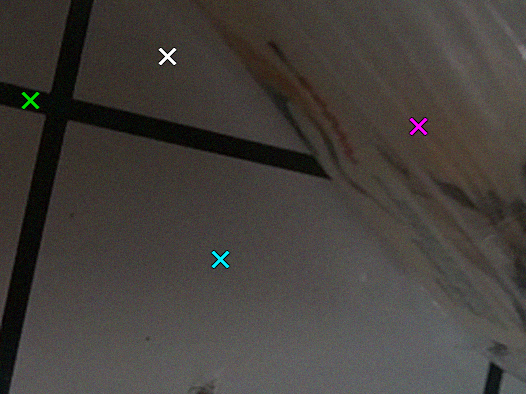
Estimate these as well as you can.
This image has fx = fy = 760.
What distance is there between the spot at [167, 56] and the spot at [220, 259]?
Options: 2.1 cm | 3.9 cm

3.9 cm

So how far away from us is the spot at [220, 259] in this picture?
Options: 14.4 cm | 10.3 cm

14.4 cm

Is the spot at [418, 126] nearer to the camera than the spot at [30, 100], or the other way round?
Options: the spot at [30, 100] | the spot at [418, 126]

the spot at [418, 126]

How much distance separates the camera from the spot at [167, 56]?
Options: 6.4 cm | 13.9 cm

13.9 cm

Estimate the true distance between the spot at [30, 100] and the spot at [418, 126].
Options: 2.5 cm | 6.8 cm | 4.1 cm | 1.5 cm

6.8 cm

